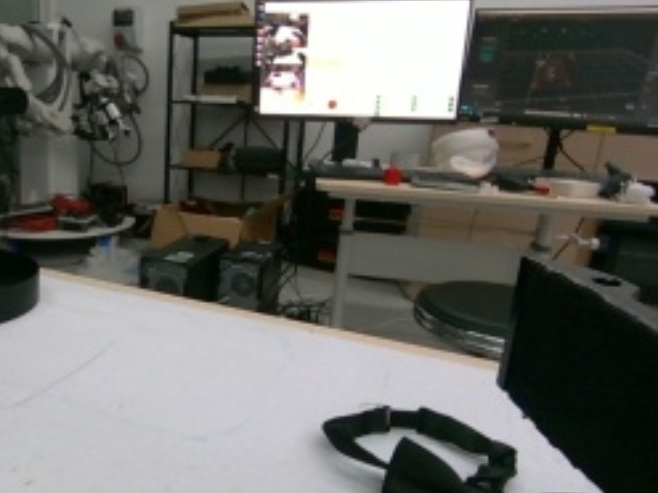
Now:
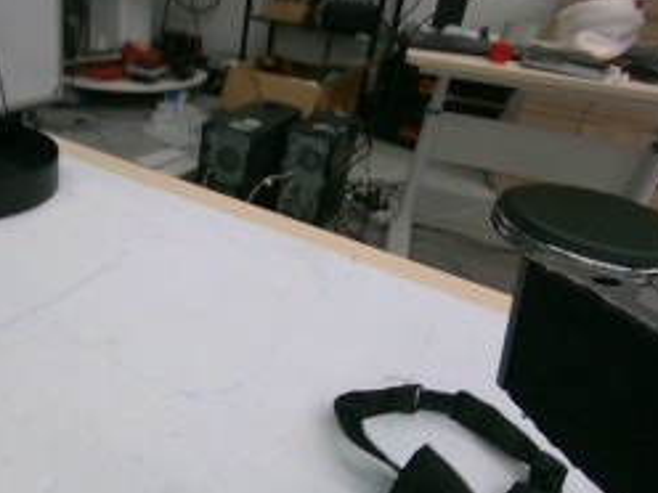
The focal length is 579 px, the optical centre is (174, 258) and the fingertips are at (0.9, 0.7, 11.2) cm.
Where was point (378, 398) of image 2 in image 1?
[357, 422]
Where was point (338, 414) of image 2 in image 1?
[327, 435]
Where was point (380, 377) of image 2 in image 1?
[355, 406]
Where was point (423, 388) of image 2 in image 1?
[391, 409]
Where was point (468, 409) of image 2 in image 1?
[430, 422]
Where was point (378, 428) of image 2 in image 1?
[363, 442]
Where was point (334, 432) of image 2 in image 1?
[327, 452]
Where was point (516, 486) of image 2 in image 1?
[479, 469]
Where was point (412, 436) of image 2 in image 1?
[391, 447]
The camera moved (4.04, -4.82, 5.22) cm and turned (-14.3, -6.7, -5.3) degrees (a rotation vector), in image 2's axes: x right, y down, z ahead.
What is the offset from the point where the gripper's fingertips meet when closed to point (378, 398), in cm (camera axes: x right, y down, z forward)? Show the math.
Same point in image 1: (357, 422)
Lens distortion: small
With the camera's turn undone = (357, 422) rotated by (14.3, 6.7, 5.3) degrees = (416, 296)
Shift in y = 296 − 398 = -102 px
Pixels from centre = 296 − 258 = 38 px
Depth = (focal length × move down − pixels from centre × move ahead) / shift = (579 × (-4.82) − 38 × 5.22) / (-102) = (-2790.78 − 198.36) / (-102) = -2989.14 / (-102) = 29.3 cm
Right of the camera = (x − centre x) × depth / focal length = (378 − 174) × 29.3 / 579 = 10.3 cm
Down from the camera = (y − centre y) × depth / focal length = (398 − 258) × 29.3 / 579 = 7.1 cm
From the fingertips = (right, down, depth) − fingertips = (10.3, 7.1, 29.3) − (0.9, 0.7, 11.2) = (9.4, 6.4, 18.1) cm
Between the fingers? no
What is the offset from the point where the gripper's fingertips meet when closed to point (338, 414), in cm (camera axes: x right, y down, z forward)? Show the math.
Same point in image 1: (327, 435)
Lens distortion: small
With the camera's turn undone = (327, 435) rotated by (14.3, 6.7, 5.3) degrees = (383, 305)
Shift in y = 305 − 414 = -109 px
Pixels from centre = 305 − 258 = 47 px
Depth = (focal length × move down − pixels from centre × move ahead) / shift = (579 × (-4.82) − 47 × 5.22) / (-109) = (-2790.78 − 245.34) / (-109) = -3036.12 / (-109) = 27.9 cm
Right of the camera = (x − centre x) × depth / focal length = (338 − 174) × 27.9 / 579 = 7.9 cm
Down from the camera = (y − centre y) × depth / focal length = (414 − 258) × 27.9 / 579 = 7.5 cm
From the fingertips = (right, down, depth) − fingertips = (7.9, 7.5, 27.9) − (0.9, 0.7, 11.2) = (7.0, 6.8, 16.7) cm
Between the fingers? no
